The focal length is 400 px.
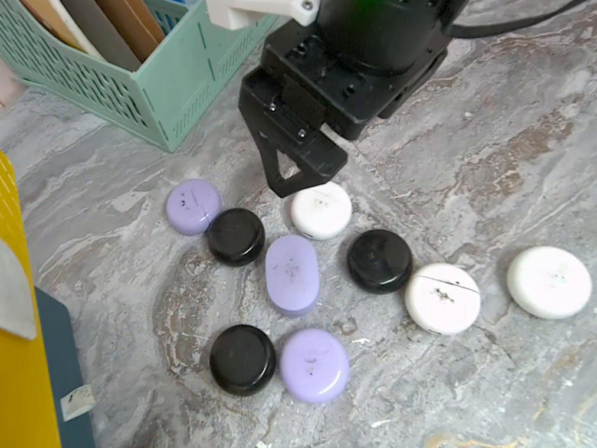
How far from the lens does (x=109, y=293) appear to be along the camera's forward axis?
32.2 centimetres

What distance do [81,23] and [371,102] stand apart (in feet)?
0.844

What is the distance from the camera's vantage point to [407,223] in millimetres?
340

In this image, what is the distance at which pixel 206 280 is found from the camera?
12.74 inches

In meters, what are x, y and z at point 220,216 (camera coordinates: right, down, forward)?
(-0.067, -0.005, 0.330)

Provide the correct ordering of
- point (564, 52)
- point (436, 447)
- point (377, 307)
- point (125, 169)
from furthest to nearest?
1. point (564, 52)
2. point (125, 169)
3. point (377, 307)
4. point (436, 447)

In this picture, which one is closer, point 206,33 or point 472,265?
point 472,265

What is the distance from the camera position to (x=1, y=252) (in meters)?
0.144

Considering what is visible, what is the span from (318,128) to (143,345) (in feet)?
0.691

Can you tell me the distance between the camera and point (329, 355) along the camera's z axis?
0.273m

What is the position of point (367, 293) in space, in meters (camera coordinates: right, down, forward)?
(0.051, 0.052, 0.313)

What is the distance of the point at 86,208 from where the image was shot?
363mm

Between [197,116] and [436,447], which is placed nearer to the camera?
[436,447]

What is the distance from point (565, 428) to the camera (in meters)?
0.268

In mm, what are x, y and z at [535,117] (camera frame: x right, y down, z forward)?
(199, -83, 380)

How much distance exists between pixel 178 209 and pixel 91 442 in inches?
7.14

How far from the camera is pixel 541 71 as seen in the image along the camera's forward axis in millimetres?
402

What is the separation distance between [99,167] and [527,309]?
386 mm

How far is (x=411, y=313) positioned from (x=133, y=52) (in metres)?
0.318

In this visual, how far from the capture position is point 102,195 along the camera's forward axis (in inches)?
14.52

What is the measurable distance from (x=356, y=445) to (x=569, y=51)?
0.379 meters

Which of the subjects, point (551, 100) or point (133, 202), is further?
point (551, 100)

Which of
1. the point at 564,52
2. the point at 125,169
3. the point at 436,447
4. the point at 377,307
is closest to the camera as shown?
the point at 436,447
